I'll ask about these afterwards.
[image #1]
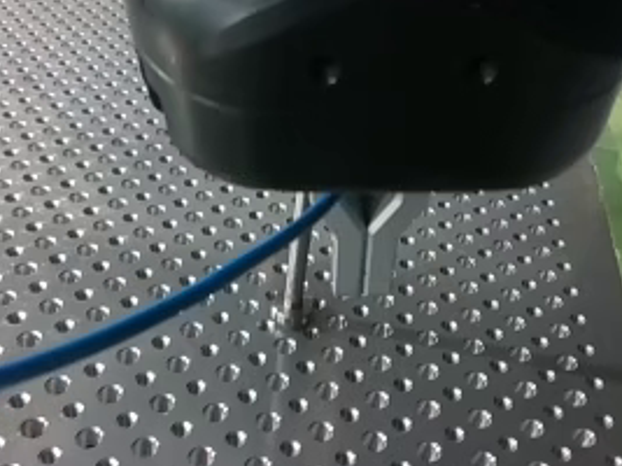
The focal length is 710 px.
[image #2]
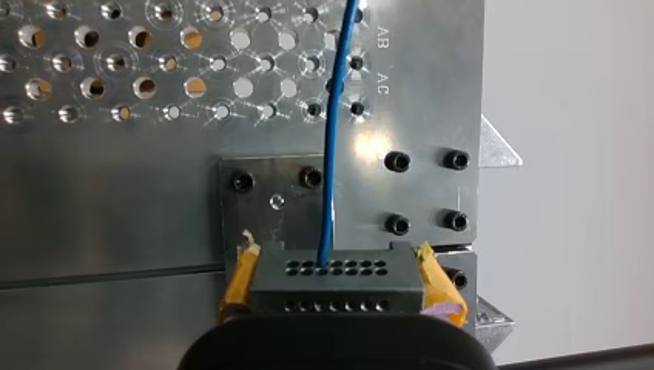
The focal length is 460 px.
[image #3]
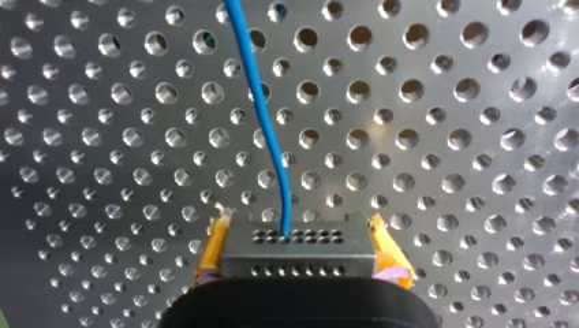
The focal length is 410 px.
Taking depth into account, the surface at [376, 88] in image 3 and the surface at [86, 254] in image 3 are 17.6 cm apart.
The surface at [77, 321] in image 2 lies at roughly 20.2 cm from the camera.
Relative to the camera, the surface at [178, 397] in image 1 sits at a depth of 26.6 cm.
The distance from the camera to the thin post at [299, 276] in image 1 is 29.4 cm.
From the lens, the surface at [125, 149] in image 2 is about 19.4 cm away.
